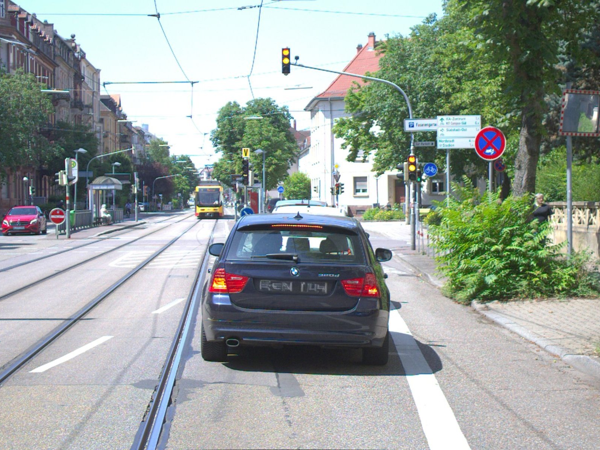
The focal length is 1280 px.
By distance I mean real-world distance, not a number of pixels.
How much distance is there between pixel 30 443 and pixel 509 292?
13.1 meters

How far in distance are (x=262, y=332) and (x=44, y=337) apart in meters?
4.19

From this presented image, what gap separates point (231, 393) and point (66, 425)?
1814 mm

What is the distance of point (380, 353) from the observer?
1161cm

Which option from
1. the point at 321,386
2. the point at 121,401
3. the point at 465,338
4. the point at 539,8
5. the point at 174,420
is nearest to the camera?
the point at 174,420

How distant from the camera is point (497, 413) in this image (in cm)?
979

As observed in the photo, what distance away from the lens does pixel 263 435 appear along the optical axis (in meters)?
8.51

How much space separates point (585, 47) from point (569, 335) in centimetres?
919

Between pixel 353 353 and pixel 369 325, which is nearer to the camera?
pixel 369 325

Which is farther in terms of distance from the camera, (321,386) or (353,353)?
(353,353)

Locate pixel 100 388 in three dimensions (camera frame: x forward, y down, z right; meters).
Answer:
(10.62, 1.35, -1.65)

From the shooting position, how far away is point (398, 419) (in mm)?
9179

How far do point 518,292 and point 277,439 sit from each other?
1250 centimetres

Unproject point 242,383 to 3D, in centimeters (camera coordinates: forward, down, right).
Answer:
(1099, 135, -50)

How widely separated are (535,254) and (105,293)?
23.5ft

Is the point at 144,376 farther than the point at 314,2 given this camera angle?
No

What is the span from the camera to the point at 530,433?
9.00 m

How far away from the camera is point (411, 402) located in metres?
10.2

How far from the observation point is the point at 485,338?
15.7 m

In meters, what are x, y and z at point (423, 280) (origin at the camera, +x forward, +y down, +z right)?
(28.15, 1.20, 2.70)

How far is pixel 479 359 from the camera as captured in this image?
13447mm

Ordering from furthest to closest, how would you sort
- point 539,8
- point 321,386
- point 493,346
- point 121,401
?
1. point 539,8
2. point 493,346
3. point 321,386
4. point 121,401

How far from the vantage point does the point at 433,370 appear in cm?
1221
